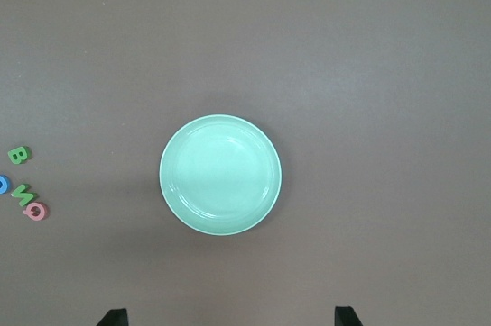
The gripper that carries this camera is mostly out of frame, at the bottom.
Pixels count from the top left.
### Horizontal alignment with the mint green plate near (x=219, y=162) requires moving which way, left or right?
left

### Which direction, up or down in its own view, must the hand go to point right at the mint green plate?
up

### How far does the hand need to go straight ahead to be even with the mint green plate? Answer in inches.
17.0

